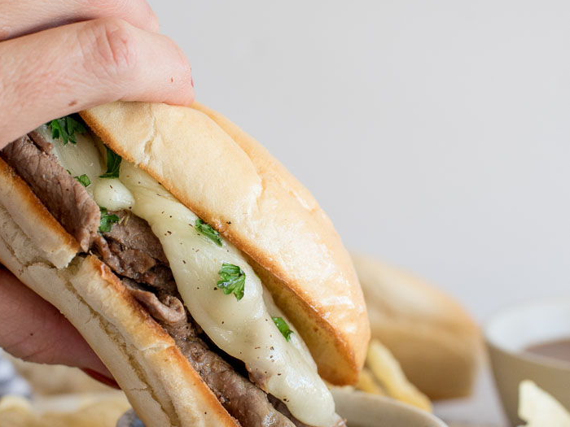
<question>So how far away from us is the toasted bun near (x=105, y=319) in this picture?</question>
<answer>33.8 centimeters</answer>
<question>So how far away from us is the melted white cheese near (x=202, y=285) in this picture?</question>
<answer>34.0 centimeters</answer>
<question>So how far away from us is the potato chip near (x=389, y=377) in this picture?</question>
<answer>46.3 centimeters</answer>
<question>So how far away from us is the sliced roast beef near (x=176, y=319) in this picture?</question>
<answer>33.6 centimeters</answer>
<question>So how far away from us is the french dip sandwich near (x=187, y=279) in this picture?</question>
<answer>34.1 centimeters</answer>
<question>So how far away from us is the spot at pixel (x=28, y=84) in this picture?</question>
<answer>31.5 centimeters</answer>
